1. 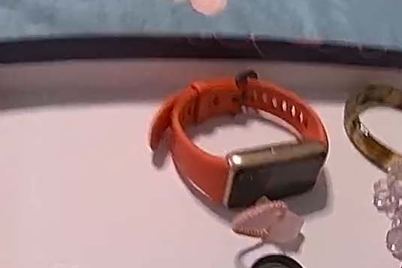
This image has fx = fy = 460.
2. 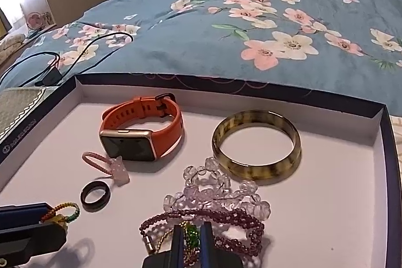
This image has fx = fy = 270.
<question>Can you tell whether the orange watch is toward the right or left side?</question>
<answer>Left.</answer>
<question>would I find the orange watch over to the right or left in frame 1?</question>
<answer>Right.</answer>
